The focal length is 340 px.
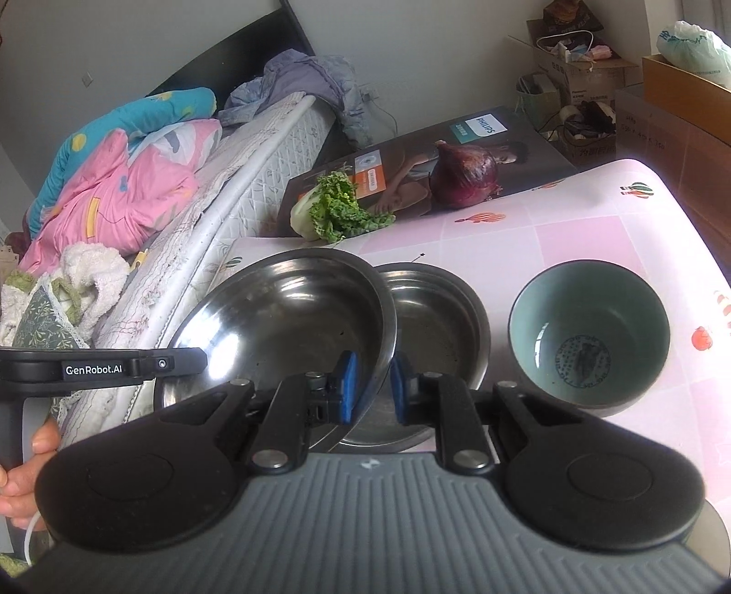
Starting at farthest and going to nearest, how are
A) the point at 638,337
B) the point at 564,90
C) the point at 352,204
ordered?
the point at 564,90 > the point at 352,204 > the point at 638,337

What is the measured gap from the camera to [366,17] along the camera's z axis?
124.2 cm

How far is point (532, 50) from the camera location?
122.1 cm

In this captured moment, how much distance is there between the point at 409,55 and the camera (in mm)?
1367

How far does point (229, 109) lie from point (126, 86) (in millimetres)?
1136

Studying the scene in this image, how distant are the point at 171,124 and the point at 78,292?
2.329 feet

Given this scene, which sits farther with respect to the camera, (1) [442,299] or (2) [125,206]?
(2) [125,206]

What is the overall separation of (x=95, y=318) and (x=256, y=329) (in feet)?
1.63

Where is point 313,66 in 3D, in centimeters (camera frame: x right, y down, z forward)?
(-23.3, -87.7, 120.4)

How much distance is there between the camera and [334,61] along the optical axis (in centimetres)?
123.3

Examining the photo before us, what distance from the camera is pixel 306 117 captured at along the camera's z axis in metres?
1.16

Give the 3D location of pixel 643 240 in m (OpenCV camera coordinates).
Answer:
(0.274, -0.039, 0.261)

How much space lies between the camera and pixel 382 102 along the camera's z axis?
5.112 feet

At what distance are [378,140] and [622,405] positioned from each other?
1.75 m

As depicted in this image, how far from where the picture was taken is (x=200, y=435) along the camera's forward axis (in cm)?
6.1

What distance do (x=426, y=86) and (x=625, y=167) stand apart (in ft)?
4.51

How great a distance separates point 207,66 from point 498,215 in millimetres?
1745

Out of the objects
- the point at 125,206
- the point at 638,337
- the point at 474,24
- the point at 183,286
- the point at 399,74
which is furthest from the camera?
the point at 399,74

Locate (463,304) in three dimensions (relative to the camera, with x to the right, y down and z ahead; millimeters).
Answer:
(71, 19, 254)

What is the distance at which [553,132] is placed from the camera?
119.3 cm

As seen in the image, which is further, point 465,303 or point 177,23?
point 177,23

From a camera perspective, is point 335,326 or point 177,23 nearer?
point 335,326

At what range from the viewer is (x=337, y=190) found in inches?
19.61
